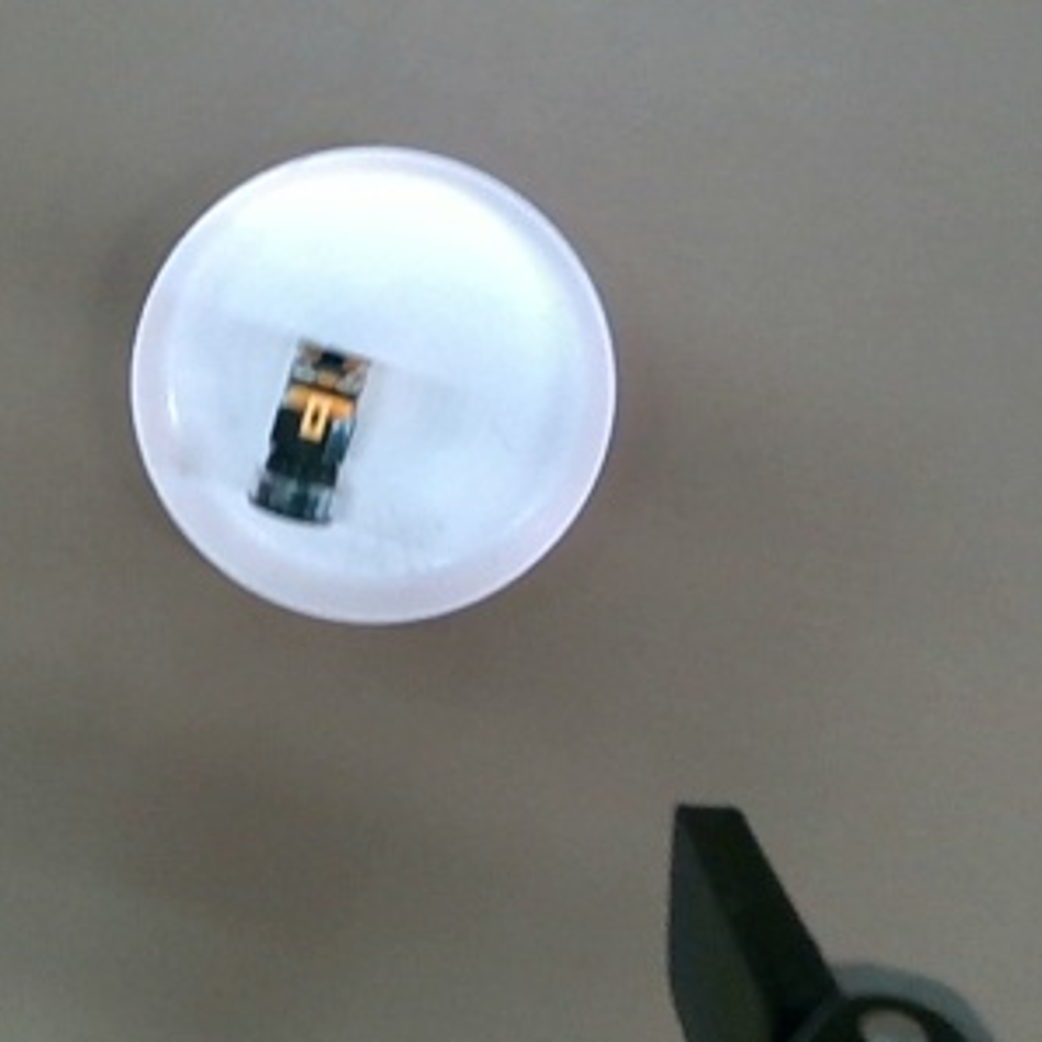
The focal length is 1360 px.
Quick one: is the white plate under 100 mm wide? (yes/no)
No.
Give me the depth of the white plate. [millimetres] A rough figure will do. Number only.
520
